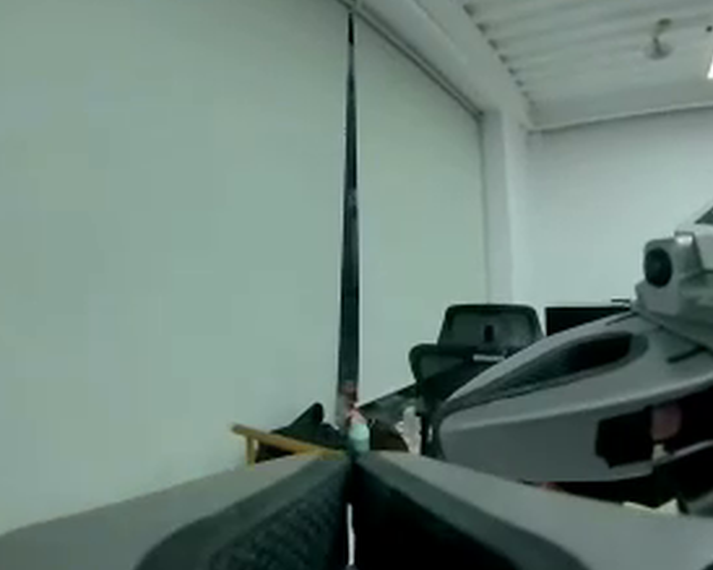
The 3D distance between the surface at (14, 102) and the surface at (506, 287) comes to 310.0 cm.
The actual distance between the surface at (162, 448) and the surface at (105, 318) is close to 41.5 cm.
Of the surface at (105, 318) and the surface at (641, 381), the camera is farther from the surface at (105, 318).
